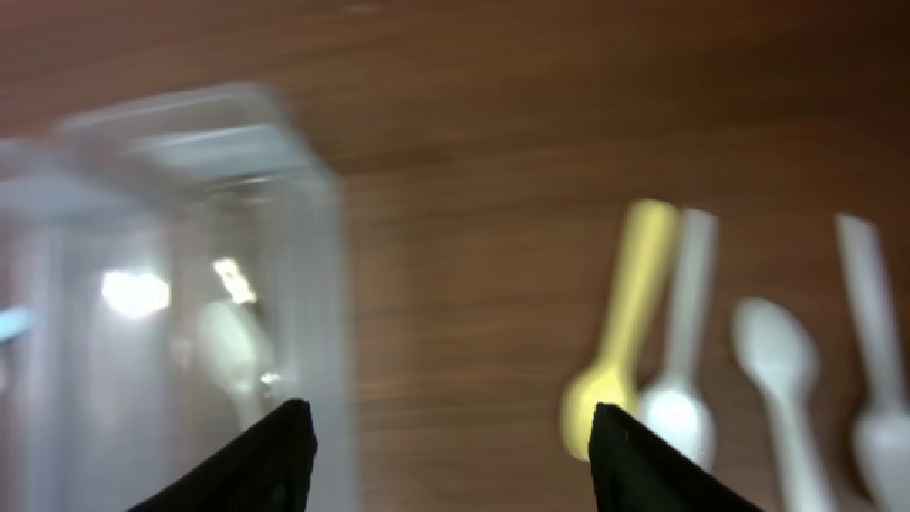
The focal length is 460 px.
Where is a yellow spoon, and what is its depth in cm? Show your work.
Location: (602, 384)
Edges: (580, 458), (669, 205)
Span in pixels = sqrt((669 - 580)^2 + (458 - 205)^2) = 268 px
Physical span: about 16.3 cm
Distance from the camera = focal length * physical span / span in pixels = 460 * 16.3 / 268 = 28.0 cm
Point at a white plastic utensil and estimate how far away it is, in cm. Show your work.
Location: (235, 349)
Edges: (207, 304), (262, 399)
Span in pixels = sqrt((262 - 207)^2 + (399 - 304)^2) = 110 px
Physical span: about 7.7 cm
Distance from the camera = focal length * physical span / span in pixels = 460 * 7.7 / 110 = 32.2 cm
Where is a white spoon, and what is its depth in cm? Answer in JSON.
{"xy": [772, 343], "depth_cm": 26.4}
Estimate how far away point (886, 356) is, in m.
0.26
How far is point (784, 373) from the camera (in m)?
0.26
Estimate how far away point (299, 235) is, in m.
0.32
